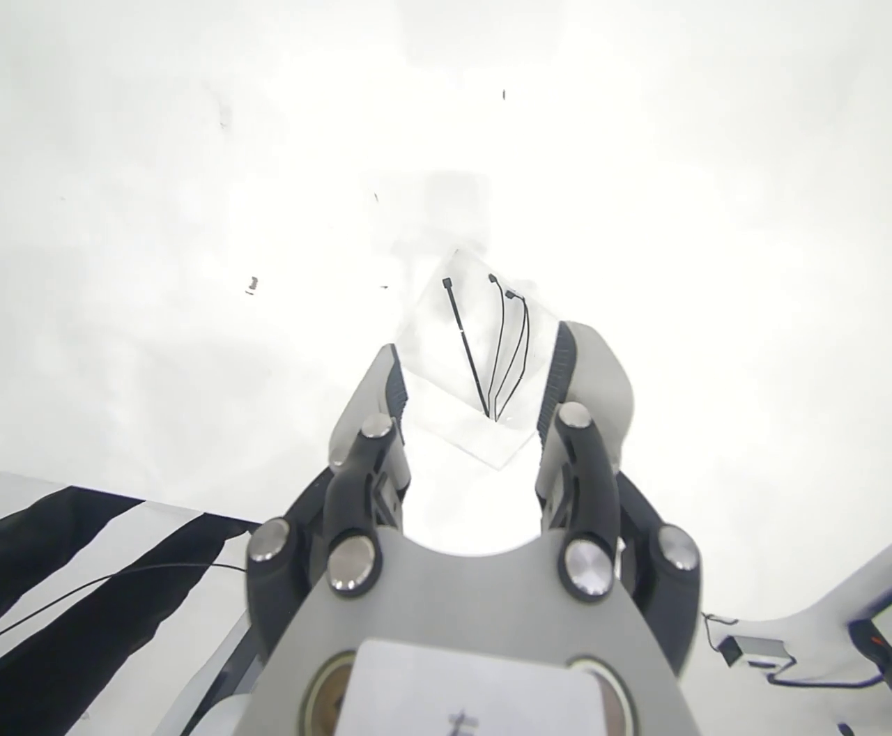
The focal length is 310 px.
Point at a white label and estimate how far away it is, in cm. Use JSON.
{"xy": [404, 688], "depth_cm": 4.4}
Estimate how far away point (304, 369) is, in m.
0.205
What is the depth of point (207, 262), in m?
0.178
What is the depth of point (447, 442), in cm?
22.8
